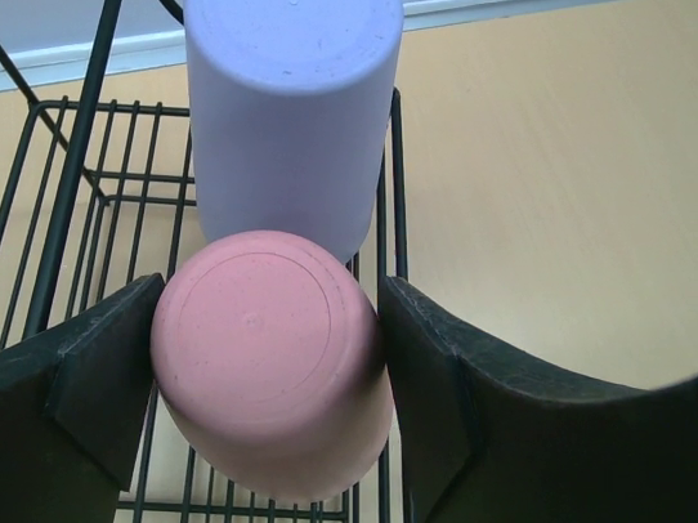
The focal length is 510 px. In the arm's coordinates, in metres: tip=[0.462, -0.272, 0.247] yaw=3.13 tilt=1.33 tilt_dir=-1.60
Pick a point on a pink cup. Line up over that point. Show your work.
Pink cup: pixel (269, 369)
Where the gripper would land: (272, 286)
Gap right in the image ≈ -0.001 m
Gap up in the image ≈ -0.028 m
Image right, in the arm's axes = (cos(yaw), sin(yaw)) = (cos(3.13), sin(3.13)) = (-1.000, 0.012)
Image up, in the arm's axes = (-sin(yaw), cos(yaw)) = (-0.012, -1.000)
Move = gap right * image right + gap up * image up = -0.001 * (-1.000, 0.012) + (-0.028) * (-0.012, -1.000) = (0.001, 0.028) m
Target = tip + move = (0.462, -0.272) + (0.001, 0.028) = (0.463, -0.244) m
Distance to move = sqrt(0.001^2 + 0.028^2) = 0.028 m
Lined up already (within 0.02 m)? 0.028 >= 0.02, so no
